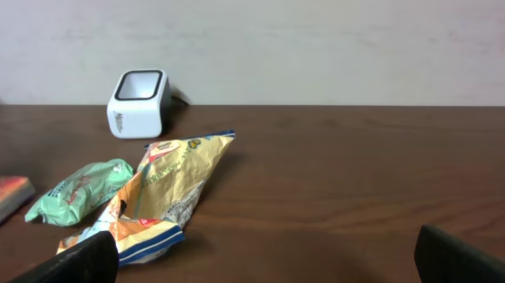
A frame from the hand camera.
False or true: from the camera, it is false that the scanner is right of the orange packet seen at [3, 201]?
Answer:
false
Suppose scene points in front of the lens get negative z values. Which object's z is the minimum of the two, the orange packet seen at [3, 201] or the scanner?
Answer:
the scanner
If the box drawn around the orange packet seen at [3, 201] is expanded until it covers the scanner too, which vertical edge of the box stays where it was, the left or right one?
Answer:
left
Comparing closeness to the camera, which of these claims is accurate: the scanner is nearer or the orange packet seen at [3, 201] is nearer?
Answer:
the orange packet is nearer
